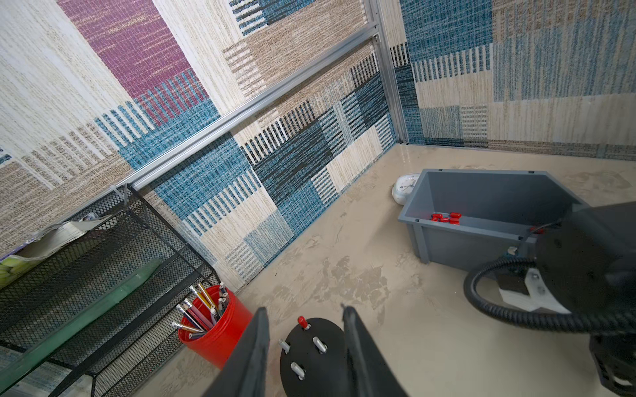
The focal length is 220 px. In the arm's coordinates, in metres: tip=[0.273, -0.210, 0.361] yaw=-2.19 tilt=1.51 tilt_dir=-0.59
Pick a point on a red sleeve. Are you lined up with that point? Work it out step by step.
Red sleeve: pixel (301, 322)
Where the gripper would land if lowered straight down: below the picture
Error right in the picture ≈ -0.106 m
Error up in the picture ≈ 0.135 m
Picture right, in the arm's axes = (cos(yaw), sin(yaw)) = (cos(-2.19), sin(-2.19)) = (-0.580, -0.814)
Picture up, in the arm's axes = (-sin(yaw), cos(yaw)) = (0.814, -0.580)
Move = error right × picture right + error up × picture up = -0.106 × (-0.580, -0.814) + 0.135 × (0.814, -0.580) = (0.171, 0.008) m
Target = tip + move = (0.273, -0.210) + (0.171, 0.008) = (0.444, -0.202) m
Distance to move = √(0.171² + 0.008²) = 0.171 m
Lined up (within 0.02 m)? 0.171 ≥ 0.02, so no
